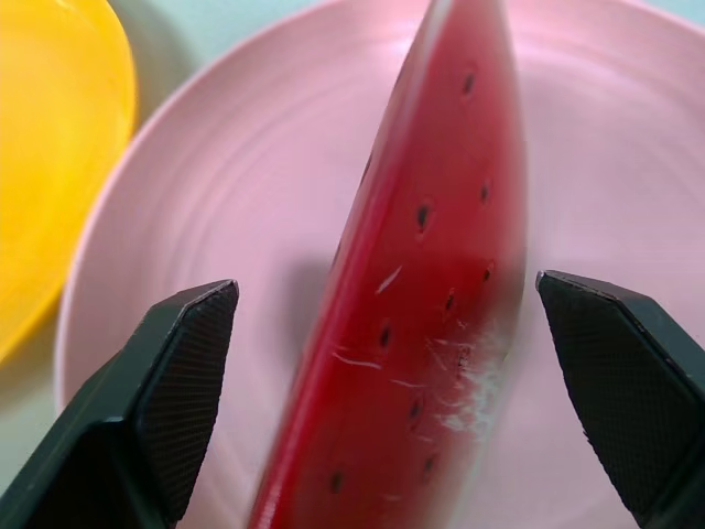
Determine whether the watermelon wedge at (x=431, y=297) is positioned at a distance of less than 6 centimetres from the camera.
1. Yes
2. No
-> 2. No
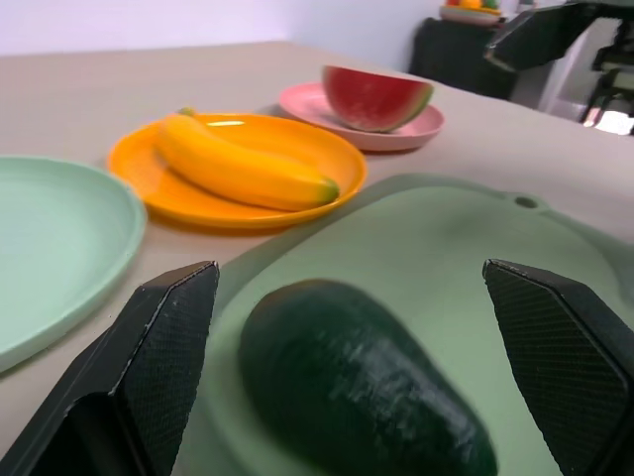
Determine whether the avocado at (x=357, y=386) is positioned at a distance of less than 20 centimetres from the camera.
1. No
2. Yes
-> 2. Yes
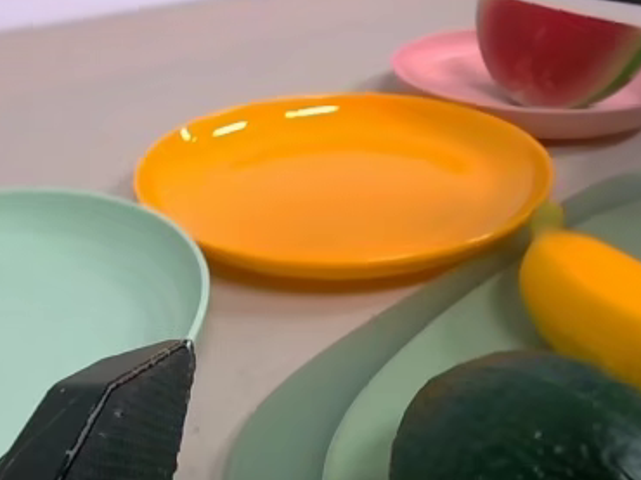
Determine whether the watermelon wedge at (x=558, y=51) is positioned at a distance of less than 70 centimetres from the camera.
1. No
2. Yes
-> 2. Yes
